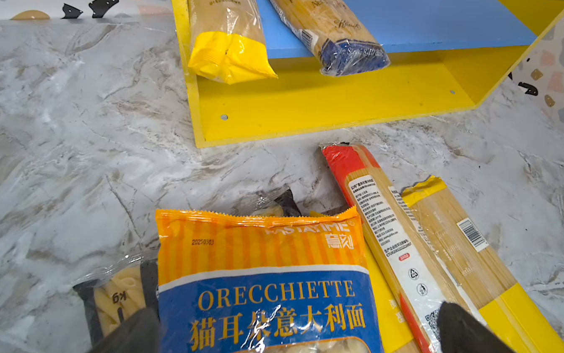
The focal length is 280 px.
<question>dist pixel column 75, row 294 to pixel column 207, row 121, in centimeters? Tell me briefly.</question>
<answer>About 22.7 cm.</answer>
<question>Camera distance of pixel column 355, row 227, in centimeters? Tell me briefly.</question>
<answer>About 26.8 cm.</answer>
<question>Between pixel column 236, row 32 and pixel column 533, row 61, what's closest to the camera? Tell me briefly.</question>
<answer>Should be pixel column 236, row 32.</answer>
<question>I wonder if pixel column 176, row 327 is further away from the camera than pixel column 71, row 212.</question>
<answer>Nope.</answer>
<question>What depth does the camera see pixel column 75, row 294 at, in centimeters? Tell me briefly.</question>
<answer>About 29.0 cm from the camera.</answer>
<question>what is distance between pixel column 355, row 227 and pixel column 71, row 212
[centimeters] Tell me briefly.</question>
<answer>roughly 30.5 cm</answer>
